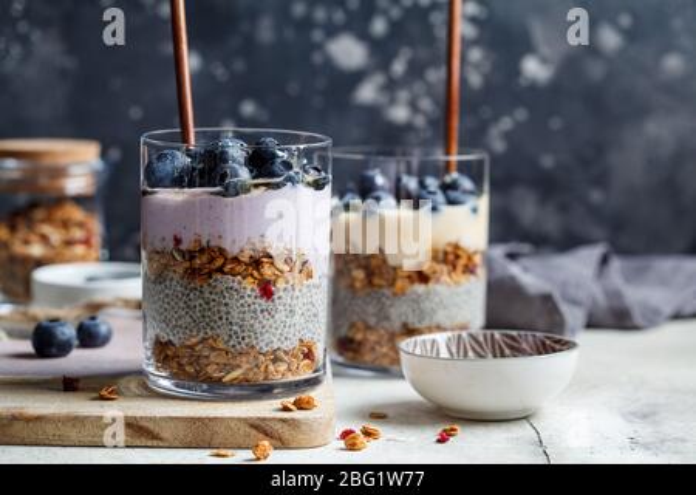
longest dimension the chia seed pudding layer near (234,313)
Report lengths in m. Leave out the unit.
0.074
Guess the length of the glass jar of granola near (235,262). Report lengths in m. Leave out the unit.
0.108
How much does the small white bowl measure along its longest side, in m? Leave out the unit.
0.070
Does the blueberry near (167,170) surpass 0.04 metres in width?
No.
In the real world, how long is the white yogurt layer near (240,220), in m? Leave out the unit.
0.075
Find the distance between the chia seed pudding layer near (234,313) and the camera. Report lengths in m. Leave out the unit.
0.769
